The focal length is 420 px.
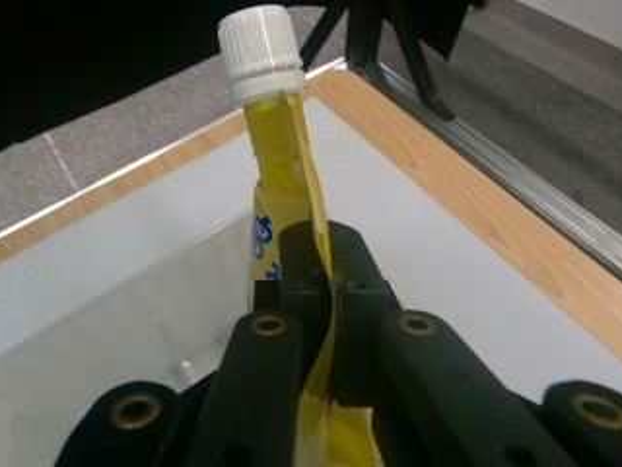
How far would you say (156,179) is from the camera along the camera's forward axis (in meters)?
0.340

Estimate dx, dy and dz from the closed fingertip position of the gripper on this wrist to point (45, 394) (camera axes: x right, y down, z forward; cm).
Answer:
(-13.1, 7.3, 8.4)

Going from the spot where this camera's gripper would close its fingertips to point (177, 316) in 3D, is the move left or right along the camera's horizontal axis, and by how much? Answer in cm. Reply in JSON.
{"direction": "left", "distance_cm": 7.2}

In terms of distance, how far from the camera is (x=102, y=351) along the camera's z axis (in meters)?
0.204

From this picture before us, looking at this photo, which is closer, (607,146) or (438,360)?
(438,360)

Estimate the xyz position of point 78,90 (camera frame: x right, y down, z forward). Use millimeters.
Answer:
(-626, -385, 1088)

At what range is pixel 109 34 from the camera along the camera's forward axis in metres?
1.020

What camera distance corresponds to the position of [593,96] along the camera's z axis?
52.27 inches

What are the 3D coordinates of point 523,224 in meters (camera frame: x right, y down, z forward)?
(0.162, -0.007, 0.335)

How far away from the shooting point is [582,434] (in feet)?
0.172

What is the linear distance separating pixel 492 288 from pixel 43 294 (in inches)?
12.08

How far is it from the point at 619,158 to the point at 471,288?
1.191 meters

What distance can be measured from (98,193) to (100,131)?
3.531ft

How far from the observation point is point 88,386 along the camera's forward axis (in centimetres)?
21.5

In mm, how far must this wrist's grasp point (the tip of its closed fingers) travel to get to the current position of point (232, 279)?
128

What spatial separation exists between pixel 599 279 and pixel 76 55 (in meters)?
1.153

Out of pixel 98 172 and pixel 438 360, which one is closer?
pixel 438 360

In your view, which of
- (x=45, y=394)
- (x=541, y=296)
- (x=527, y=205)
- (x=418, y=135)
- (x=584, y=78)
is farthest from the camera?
(x=584, y=78)

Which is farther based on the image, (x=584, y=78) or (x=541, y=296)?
(x=584, y=78)

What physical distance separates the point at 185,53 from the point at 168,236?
43.03 inches

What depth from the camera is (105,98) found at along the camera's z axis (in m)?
1.165

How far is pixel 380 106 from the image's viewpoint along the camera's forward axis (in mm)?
408

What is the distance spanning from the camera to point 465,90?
53.24 inches

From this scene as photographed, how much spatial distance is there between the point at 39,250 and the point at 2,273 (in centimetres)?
2.9

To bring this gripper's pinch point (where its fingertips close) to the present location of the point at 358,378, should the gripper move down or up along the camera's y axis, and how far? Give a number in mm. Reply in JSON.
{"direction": "down", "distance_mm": 21}

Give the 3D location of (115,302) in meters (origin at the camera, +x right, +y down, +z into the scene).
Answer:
(-0.090, 0.032, 0.188)

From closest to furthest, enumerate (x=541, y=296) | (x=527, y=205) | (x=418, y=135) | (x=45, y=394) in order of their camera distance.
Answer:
1. (x=45, y=394)
2. (x=541, y=296)
3. (x=418, y=135)
4. (x=527, y=205)
